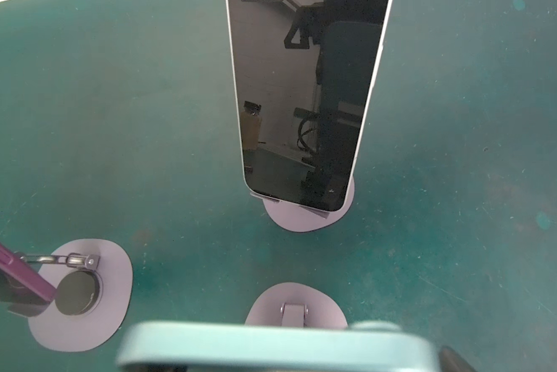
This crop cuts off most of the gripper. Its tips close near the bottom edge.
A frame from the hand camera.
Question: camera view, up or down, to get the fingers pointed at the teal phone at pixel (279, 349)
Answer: up

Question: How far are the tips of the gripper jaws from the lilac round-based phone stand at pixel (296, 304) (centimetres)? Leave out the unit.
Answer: 13.4

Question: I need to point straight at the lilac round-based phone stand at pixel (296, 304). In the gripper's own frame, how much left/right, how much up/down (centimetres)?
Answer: 0.7 to the left and 8.0 down

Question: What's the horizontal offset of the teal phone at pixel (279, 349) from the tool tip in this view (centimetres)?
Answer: 0.5 to the left

